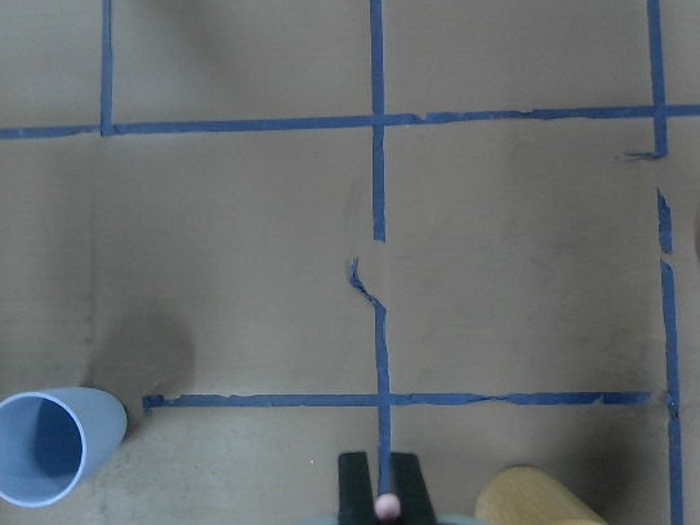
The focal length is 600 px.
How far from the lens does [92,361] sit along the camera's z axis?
1.694 feet

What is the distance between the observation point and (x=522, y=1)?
1.697ft

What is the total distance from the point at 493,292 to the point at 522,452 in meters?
0.13

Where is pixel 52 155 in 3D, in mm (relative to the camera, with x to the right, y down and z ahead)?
(-267, -96, 530)

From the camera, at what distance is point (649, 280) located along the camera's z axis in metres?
0.50

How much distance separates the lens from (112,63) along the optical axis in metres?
0.53

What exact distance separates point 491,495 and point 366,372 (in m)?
0.14

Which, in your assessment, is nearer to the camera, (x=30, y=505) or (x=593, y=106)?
(x=30, y=505)

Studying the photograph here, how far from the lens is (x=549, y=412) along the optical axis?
0.49m

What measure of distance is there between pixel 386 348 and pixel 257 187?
178mm

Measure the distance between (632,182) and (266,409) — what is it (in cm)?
36.3

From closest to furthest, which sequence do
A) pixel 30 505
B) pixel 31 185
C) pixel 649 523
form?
1. pixel 30 505
2. pixel 649 523
3. pixel 31 185

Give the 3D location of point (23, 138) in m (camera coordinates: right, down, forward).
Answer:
(-0.294, -0.112, 0.532)

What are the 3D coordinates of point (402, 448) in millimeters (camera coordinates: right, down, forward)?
(44, 156, 499)

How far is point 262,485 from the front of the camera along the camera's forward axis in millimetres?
502

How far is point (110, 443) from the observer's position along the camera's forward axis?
45.9 cm

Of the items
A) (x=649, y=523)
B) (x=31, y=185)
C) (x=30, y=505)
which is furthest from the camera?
(x=31, y=185)

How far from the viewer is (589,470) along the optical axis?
0.49 metres

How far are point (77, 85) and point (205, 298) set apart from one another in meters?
0.23

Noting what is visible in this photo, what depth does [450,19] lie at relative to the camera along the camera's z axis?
0.52 metres

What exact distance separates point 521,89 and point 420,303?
7.94 inches

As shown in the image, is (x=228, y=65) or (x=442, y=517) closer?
(x=442, y=517)

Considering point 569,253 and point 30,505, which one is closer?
point 30,505
